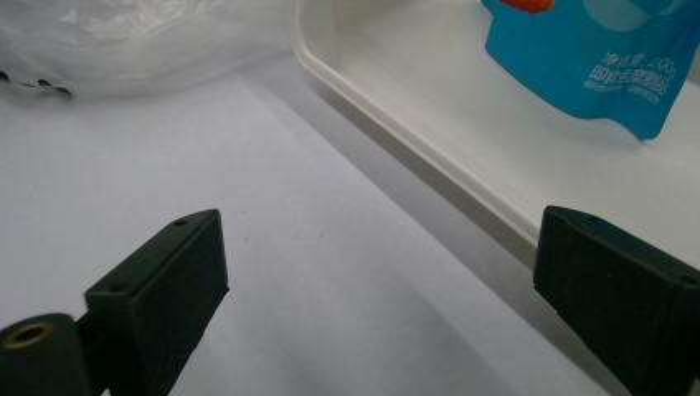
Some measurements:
### The bag at (x=124, y=42) to the surface at (x=662, y=231), how far?
Options: 24.8 cm | 45.7 cm
24.8 cm

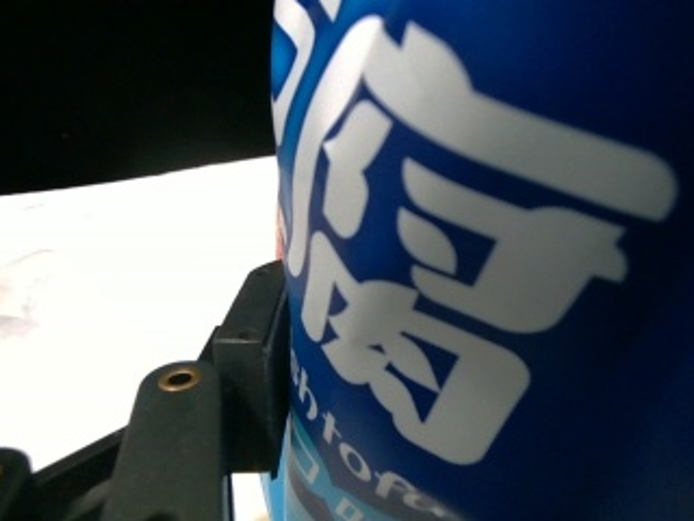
### The surface at (x=100, y=192) to the surface at (x=90, y=324), how far?
Options: 17.2 cm | 5.2 cm | 9.4 cm
17.2 cm

